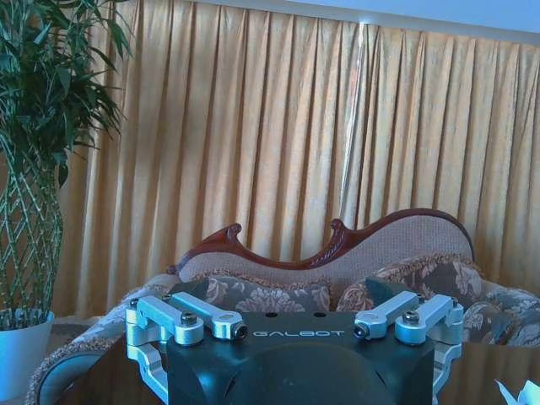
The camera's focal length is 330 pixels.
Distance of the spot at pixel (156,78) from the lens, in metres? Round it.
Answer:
About 2.30 metres from the camera.
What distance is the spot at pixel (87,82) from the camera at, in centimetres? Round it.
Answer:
Roughly 166 centimetres.
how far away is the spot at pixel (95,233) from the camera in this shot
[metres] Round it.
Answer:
The spot at pixel (95,233) sits about 2.29 metres away.
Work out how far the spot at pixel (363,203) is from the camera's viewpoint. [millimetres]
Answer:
That's 2422 millimetres.
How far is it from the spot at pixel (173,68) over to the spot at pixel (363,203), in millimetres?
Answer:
Around 1650 millimetres, point to point.
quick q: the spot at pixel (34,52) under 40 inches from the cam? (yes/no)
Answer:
no
